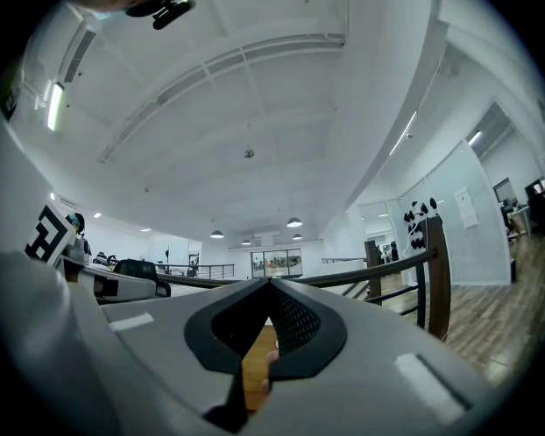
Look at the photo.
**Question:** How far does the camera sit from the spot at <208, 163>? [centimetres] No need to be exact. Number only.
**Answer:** 301

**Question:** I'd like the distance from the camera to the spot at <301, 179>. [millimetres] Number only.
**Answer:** 3925

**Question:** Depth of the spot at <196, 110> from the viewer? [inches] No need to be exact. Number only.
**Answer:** 70

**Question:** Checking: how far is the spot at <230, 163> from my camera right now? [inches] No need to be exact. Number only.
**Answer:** 123

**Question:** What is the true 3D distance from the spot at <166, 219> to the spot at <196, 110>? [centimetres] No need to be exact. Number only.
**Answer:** 435

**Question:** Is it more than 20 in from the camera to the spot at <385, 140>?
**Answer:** Yes.

